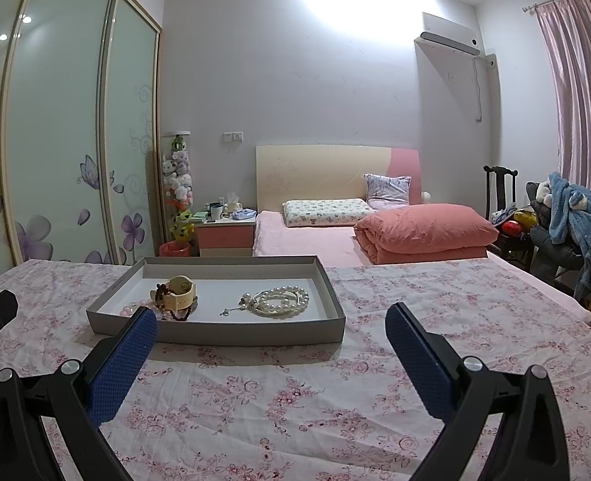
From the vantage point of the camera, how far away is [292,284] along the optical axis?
1.512 feet

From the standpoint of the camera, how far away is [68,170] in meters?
1.04

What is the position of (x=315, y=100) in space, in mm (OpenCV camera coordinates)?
(193, -1217, 2190)

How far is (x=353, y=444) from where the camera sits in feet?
0.58

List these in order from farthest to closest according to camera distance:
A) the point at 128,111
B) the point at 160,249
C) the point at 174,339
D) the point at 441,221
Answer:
1. the point at 160,249
2. the point at 128,111
3. the point at 441,221
4. the point at 174,339

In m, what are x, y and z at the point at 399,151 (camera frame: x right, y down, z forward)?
(0.963, -0.799, 2.309)

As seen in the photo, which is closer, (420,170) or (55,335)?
(55,335)

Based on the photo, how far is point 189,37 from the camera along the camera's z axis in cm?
189.5

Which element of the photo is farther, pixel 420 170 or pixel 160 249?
pixel 420 170

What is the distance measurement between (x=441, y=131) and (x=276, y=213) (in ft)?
6.15

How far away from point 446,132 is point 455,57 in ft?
3.09

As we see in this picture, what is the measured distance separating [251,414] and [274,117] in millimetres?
2333

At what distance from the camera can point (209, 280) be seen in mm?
472

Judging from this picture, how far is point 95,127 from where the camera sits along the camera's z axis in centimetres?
123.2

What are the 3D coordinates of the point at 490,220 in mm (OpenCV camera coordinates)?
(1836, -160, 2108)

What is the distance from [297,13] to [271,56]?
56.5cm

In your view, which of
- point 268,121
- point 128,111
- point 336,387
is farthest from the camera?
point 268,121

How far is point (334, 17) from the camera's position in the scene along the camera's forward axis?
196.5cm

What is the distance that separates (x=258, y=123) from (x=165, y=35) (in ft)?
4.33

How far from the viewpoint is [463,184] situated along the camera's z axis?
2.53 metres

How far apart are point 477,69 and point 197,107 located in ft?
10.17

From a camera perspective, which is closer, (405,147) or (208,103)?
(208,103)

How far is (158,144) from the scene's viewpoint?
2.11 metres
